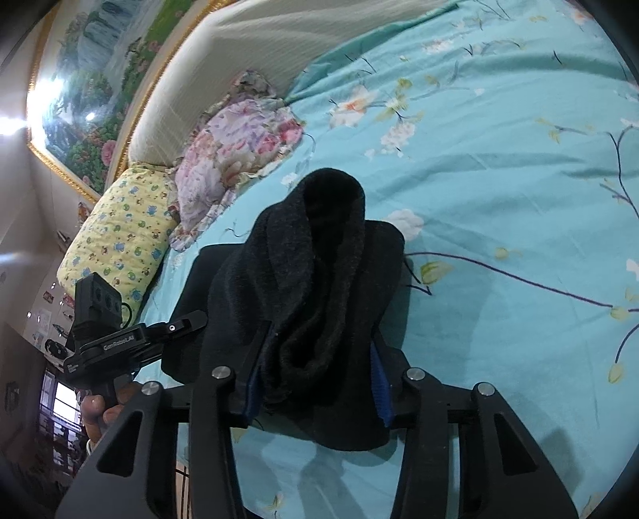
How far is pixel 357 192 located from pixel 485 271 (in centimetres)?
7.9

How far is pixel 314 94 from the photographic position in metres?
0.414

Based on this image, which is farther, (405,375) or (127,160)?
(127,160)

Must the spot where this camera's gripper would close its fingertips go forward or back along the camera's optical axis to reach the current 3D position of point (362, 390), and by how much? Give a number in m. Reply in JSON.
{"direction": "back", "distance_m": 0.034}

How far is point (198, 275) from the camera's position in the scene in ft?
0.810

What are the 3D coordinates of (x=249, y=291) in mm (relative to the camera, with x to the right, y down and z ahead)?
(-37, 15, 133)

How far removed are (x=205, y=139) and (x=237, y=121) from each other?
0.107 metres

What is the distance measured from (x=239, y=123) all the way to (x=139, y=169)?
18.61 inches

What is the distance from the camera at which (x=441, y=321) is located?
0.110 meters

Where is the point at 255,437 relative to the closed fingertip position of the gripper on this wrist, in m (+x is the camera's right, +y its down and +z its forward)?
(-0.050, 0.102, 0.027)

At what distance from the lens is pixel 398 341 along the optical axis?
0.121 meters

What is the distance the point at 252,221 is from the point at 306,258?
0.962ft

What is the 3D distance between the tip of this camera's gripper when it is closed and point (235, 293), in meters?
0.053

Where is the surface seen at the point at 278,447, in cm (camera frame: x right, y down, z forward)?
(-2.8, 13.1, 13.9)

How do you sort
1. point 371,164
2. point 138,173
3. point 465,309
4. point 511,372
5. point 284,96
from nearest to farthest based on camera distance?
point 511,372, point 465,309, point 371,164, point 284,96, point 138,173

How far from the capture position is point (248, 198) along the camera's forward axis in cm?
43.4

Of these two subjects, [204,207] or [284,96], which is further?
[204,207]

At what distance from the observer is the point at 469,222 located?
0.119 metres

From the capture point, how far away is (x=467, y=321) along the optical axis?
99mm

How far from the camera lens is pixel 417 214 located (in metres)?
0.153

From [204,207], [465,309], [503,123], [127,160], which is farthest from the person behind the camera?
[127,160]

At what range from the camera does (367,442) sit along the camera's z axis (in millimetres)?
88

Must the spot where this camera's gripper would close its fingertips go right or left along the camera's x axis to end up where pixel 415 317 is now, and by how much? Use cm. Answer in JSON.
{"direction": "right", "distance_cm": 5.1}

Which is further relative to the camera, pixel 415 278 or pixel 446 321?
pixel 415 278

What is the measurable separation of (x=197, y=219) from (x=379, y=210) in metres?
0.527

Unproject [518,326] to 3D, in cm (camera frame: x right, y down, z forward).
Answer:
(8.9, 2.7, 7.8)

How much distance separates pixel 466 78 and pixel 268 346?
312 mm
